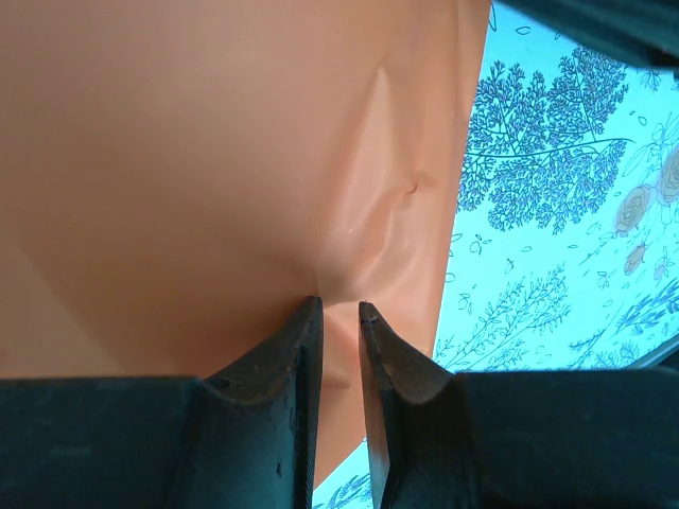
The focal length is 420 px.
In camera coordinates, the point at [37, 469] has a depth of 3.0 centimetres.
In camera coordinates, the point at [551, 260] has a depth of 21.4 centimetres.
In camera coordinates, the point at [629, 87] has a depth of 19.2 centimetres.
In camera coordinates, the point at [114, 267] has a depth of 11.3 centimetres.
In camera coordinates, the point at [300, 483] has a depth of 7.5 centimetres.
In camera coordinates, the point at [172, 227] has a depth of 11.7 centimetres.
